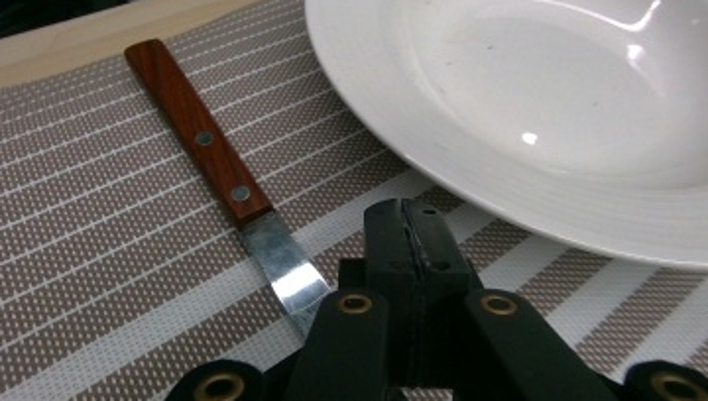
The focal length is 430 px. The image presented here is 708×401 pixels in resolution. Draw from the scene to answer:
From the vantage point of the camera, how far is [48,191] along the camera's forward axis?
0.142 m

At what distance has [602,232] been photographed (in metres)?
0.106

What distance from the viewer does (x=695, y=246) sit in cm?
10.5

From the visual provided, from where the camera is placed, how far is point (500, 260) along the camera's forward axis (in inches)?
5.43

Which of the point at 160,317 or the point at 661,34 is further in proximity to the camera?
the point at 661,34

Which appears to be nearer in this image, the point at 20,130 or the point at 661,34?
the point at 20,130

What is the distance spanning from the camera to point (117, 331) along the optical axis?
0.389 ft

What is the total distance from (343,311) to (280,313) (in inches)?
2.40

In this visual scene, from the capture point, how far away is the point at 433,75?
17.4cm

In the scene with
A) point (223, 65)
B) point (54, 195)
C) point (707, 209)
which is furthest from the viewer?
point (223, 65)

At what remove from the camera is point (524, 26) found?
0.197 m

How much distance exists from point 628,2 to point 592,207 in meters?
0.141

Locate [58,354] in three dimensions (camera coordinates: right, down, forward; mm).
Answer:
(-80, 42, 114)

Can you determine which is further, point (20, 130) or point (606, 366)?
point (20, 130)

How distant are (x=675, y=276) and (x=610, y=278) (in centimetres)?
2.3

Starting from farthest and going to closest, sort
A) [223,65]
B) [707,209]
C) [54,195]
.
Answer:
[223,65]
[54,195]
[707,209]

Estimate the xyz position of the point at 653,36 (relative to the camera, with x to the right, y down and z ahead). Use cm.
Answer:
(13.8, -7.5, 19.3)

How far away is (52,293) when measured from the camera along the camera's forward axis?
0.123 m

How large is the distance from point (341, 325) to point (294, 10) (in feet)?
0.618

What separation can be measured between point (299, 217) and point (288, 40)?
0.306ft

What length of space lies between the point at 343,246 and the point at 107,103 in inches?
4.34

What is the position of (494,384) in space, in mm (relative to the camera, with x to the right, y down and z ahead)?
(20, 26, 59)

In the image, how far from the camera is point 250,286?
0.420 feet
